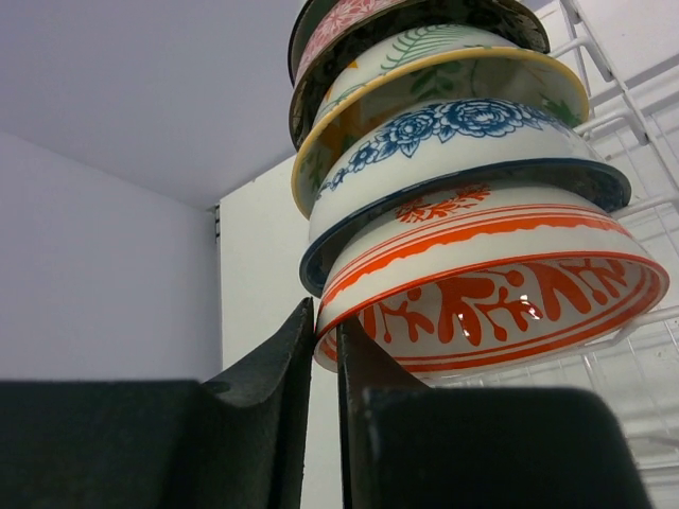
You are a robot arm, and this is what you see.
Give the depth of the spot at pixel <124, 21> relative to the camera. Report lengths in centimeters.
~43.6 cm.
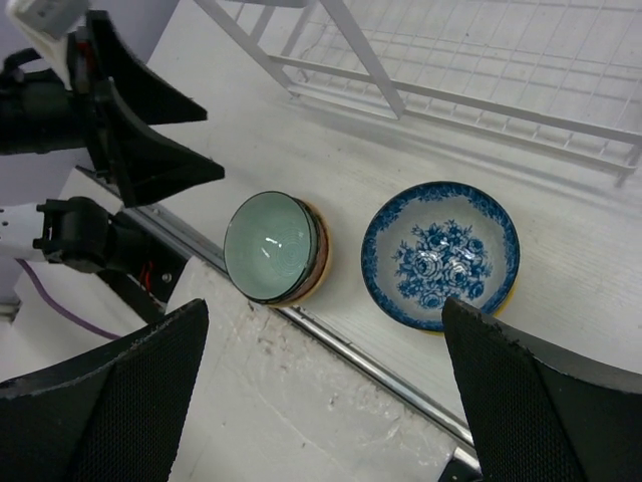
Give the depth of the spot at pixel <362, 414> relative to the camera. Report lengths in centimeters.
~39.3 cm.
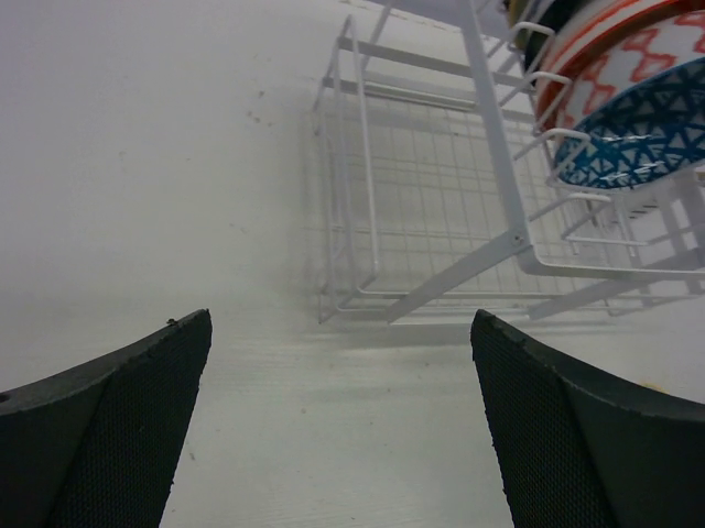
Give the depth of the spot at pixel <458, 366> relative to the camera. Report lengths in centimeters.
~45.2 cm.
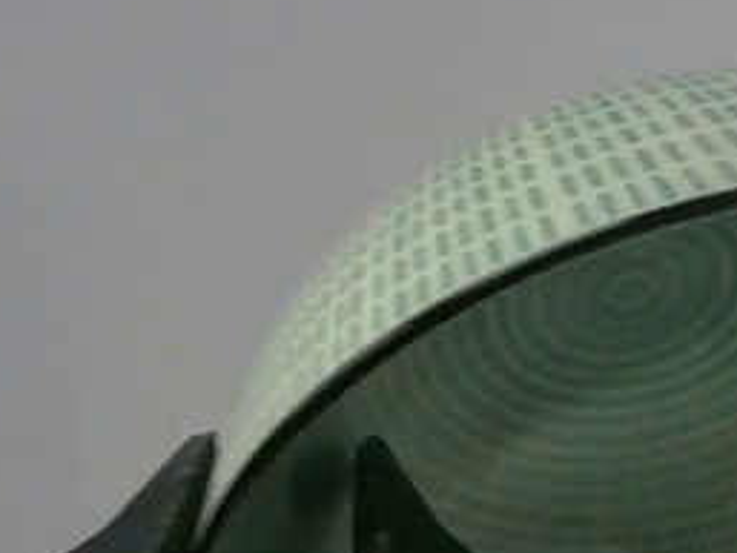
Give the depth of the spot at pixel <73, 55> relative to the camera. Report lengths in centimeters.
~35.3 cm.
